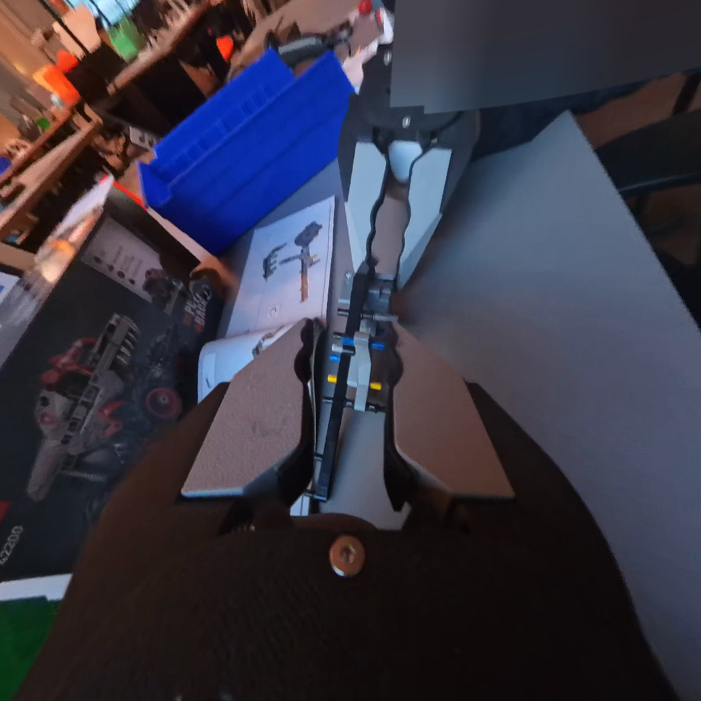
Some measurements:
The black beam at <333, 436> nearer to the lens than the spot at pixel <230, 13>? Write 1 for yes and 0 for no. 1
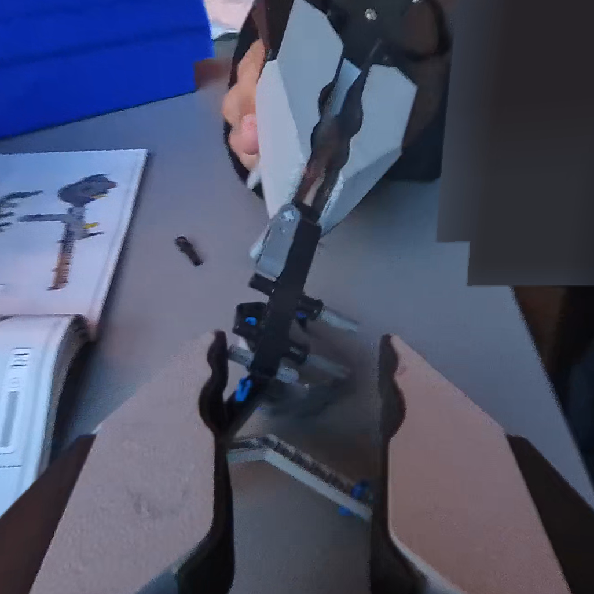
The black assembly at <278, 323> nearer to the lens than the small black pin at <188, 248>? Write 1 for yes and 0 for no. 1
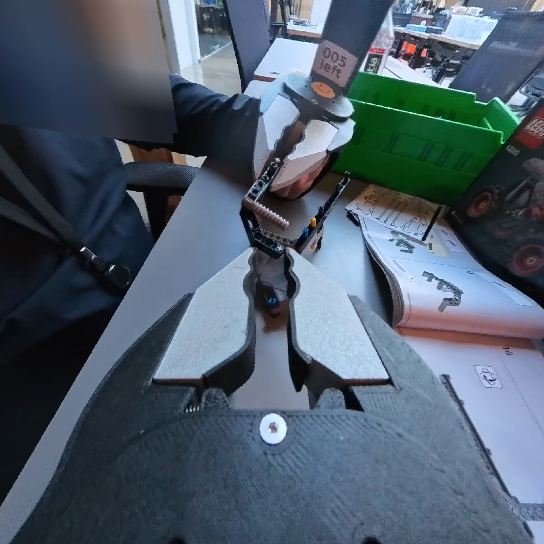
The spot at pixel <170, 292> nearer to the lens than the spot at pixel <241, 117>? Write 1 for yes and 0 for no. 1
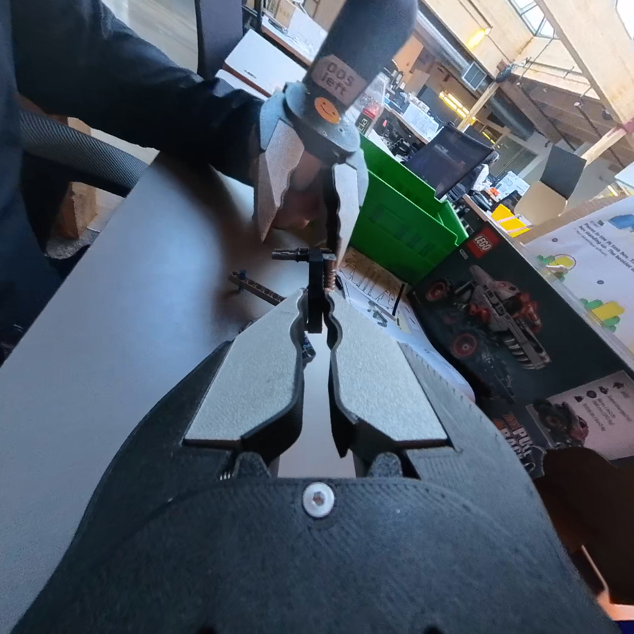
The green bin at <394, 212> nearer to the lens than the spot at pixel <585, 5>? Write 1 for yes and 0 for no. 1
